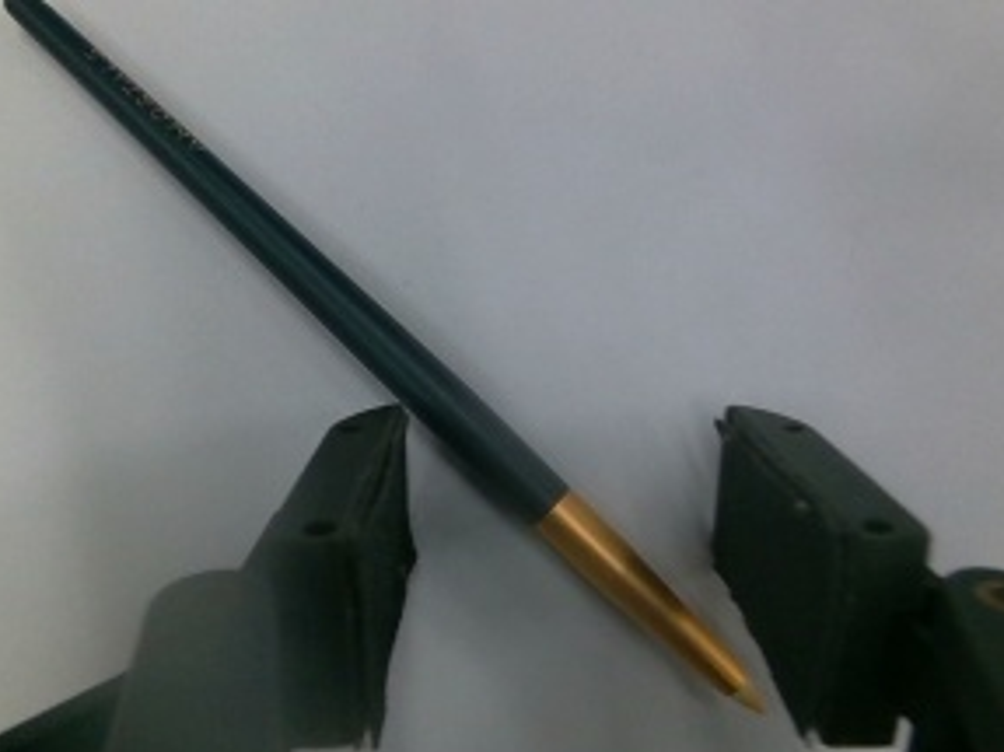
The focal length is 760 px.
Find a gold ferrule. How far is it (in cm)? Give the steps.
Position in the image: (645, 592)
Edge pixels: (551, 508), (752, 708)
Size in the image = √((752 - 551)² + (708 - 508)²) = 284 px
True size ≈ 3.9 cm
Distance from the camera = focal length · true size / size in the image = 760 · 3.9 / 284 = 10.4 cm
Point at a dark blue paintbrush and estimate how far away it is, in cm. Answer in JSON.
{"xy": [337, 316], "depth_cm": 10.6}
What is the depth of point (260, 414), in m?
0.110
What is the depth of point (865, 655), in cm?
6.7
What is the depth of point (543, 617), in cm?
10.8
